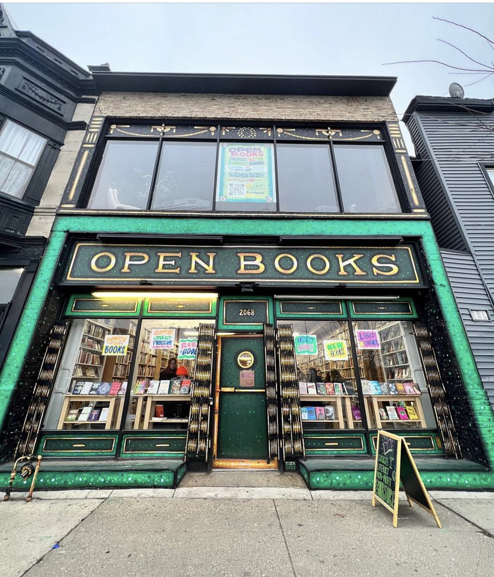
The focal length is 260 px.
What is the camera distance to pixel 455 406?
18.3 feet

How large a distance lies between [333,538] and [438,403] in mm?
4033

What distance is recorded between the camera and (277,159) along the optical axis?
8352 millimetres

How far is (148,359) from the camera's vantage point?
614 cm

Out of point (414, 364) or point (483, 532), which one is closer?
point (483, 532)

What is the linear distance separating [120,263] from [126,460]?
4381 mm

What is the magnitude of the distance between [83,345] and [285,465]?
523 cm

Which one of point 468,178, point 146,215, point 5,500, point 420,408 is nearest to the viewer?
point 5,500

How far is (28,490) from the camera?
4566 millimetres

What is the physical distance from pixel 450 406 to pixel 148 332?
6987 mm

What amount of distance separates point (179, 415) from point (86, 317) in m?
3.25

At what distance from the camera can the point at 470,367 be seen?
5633 millimetres

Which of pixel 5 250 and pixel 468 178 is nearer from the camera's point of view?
pixel 5 250

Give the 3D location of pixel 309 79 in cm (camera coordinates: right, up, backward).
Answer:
(210, 707, -880)

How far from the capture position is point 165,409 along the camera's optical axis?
5.82 m

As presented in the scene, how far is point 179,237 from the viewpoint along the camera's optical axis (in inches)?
264

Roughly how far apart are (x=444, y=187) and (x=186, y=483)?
10.7 meters

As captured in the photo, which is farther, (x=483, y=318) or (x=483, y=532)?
(x=483, y=318)

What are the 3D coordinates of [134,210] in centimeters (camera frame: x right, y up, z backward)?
(-316, 219, -732)

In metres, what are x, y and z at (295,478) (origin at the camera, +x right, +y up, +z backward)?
(0.92, -3.58, -4.93)

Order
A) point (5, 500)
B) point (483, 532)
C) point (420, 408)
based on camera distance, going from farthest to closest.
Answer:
point (420, 408) → point (5, 500) → point (483, 532)

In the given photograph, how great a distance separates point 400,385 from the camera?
242 inches

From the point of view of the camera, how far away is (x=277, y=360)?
582 centimetres
